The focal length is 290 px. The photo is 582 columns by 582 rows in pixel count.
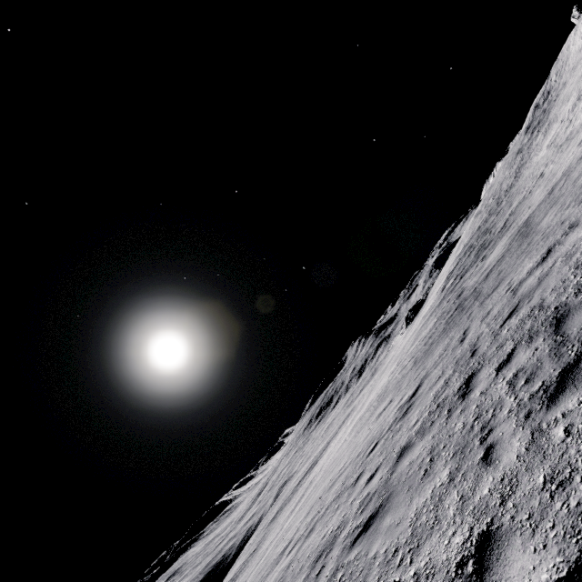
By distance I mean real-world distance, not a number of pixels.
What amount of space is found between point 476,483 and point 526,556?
1270mm

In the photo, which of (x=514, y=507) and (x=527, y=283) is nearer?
(x=514, y=507)

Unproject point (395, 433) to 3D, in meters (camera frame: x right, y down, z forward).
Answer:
(2.90, 3.97, 8.11)

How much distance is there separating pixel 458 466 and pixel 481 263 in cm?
1864

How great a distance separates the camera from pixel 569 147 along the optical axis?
19.8 metres

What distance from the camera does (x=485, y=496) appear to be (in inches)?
129

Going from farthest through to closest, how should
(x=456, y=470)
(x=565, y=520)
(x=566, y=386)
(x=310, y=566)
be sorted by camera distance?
(x=310, y=566) → (x=456, y=470) → (x=566, y=386) → (x=565, y=520)

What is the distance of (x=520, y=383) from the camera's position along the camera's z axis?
443 centimetres

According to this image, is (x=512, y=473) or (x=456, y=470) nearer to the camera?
(x=512, y=473)

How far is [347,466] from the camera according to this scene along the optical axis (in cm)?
1013

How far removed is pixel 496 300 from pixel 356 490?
7.11m

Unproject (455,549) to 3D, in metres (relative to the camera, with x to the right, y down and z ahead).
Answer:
(1.74, 2.74, 3.08)

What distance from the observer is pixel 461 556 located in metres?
2.93

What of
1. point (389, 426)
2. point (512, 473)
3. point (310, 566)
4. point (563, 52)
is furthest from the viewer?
point (563, 52)

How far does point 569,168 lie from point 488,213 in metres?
31.7

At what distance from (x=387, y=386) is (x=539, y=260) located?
35.1 ft

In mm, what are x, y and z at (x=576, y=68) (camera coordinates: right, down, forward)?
(43137, -33643, 44031)

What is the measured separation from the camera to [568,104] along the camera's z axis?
114 ft

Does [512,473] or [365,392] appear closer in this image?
[512,473]

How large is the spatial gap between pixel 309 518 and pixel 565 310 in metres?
9.50

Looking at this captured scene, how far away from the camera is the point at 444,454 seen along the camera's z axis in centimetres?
482

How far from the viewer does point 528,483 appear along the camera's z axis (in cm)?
290

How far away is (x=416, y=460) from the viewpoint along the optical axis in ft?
18.3
